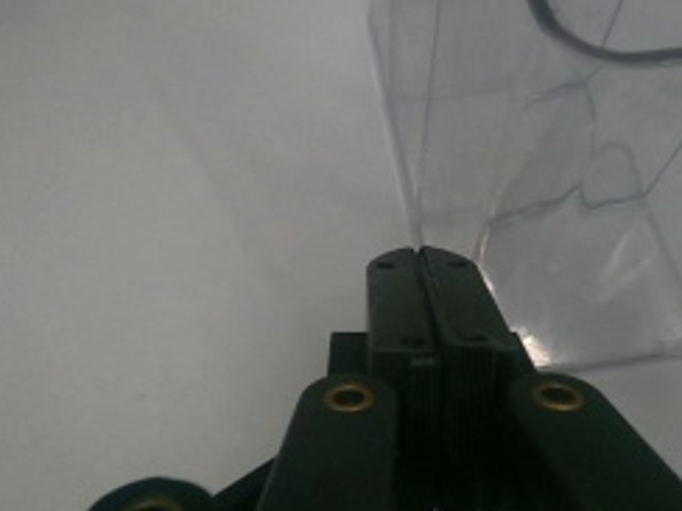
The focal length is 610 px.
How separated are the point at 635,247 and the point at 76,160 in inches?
5.33

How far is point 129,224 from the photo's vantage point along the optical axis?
150mm

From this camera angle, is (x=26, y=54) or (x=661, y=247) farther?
(x=26, y=54)

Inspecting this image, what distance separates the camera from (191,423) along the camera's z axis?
0.406ft

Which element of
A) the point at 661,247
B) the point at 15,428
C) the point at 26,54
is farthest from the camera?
the point at 26,54

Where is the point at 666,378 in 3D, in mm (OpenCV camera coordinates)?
(70, 26, 128)

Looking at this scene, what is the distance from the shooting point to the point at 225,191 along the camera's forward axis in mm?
156

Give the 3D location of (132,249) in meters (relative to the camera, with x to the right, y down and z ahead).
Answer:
(-0.050, -0.001, 0.146)

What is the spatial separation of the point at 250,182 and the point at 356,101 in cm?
4.0

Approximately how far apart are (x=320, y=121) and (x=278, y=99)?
15 mm

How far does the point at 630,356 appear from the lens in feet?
0.429

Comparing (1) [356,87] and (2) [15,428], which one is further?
(1) [356,87]

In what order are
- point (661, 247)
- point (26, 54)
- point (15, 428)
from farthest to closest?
point (26, 54) → point (15, 428) → point (661, 247)

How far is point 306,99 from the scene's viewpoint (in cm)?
17.3

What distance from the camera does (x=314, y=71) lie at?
17.9 centimetres

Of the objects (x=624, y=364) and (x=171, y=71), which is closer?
(x=624, y=364)

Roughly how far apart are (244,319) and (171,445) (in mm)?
30

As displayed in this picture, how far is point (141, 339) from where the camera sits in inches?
5.26

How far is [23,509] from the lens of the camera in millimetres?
115

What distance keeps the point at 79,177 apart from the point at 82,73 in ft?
0.129

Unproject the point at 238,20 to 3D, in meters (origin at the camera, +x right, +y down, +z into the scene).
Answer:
(-0.032, -0.074, 0.191)

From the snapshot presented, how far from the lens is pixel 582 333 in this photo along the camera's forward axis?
119 millimetres

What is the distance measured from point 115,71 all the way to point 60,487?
117 mm
